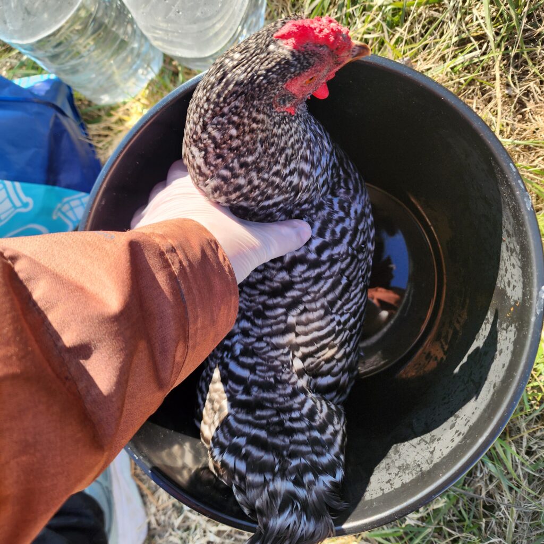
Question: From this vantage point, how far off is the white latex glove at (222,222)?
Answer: 45.4 centimetres

